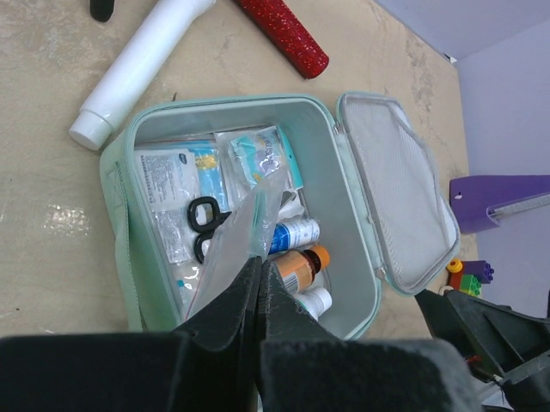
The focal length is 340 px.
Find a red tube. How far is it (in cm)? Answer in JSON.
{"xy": [271, 16], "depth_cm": 40.3}
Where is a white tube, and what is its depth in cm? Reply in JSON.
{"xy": [125, 81], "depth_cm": 27.9}
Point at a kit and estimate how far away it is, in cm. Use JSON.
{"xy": [359, 180], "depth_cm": 37.2}
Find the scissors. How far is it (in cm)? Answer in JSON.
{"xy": [204, 231], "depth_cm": 29.4}
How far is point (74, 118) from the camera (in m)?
0.278
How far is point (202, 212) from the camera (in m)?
0.296
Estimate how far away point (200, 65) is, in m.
0.363
